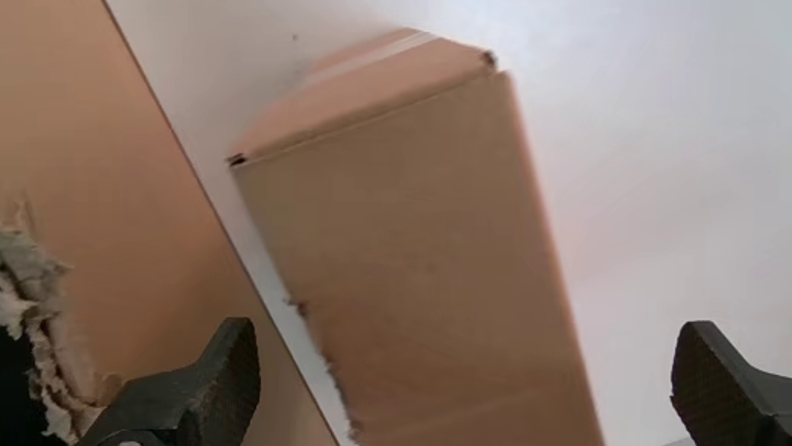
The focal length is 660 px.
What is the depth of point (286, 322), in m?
0.37
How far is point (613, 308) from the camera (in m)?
0.40
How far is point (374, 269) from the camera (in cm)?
12.0
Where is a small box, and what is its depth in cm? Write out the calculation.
Position in the image: (436, 316)
Endpoints: (332, 370), (571, 307)
Apparent size = √((571 − 332)² + (370 − 307)²) = 247 px
Real size ≈ 4.8 cm
Distance = focal length × real size ÷ apparent size = 660 × 4.8 ÷ 247 = 12.8 cm
